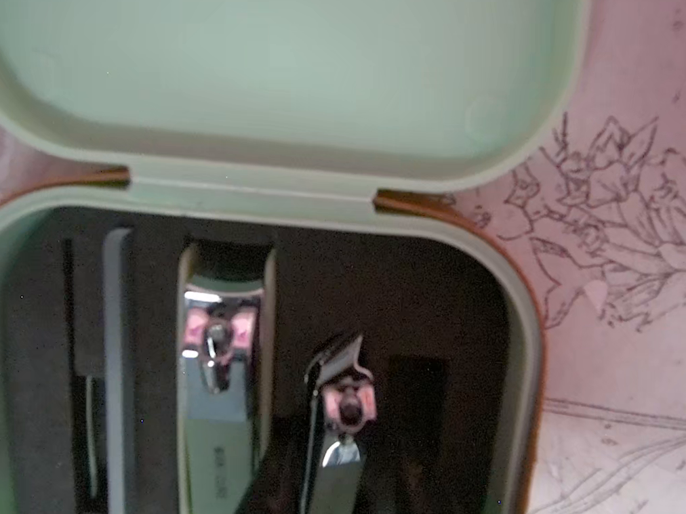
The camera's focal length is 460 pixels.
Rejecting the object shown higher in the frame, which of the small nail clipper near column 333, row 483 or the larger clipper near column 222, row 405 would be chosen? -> the small nail clipper
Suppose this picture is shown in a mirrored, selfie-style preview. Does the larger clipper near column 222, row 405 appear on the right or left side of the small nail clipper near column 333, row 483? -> right
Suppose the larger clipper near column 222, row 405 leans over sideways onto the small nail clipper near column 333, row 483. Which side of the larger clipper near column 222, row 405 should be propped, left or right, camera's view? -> right
